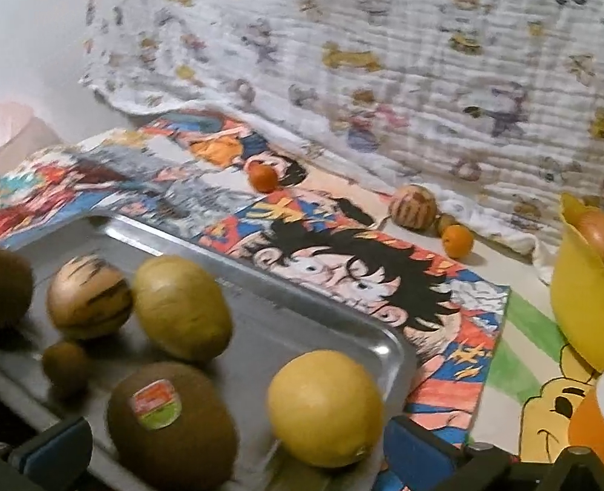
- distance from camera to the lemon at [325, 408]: 197 millimeters
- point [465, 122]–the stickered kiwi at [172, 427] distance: 437 millimeters
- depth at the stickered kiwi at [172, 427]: 171 millimeters
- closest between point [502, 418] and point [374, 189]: point [502, 418]
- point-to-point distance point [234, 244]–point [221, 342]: 159 millimeters
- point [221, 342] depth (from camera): 247 millimeters
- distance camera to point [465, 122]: 470 millimeters
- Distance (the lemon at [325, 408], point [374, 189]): 384 millimeters
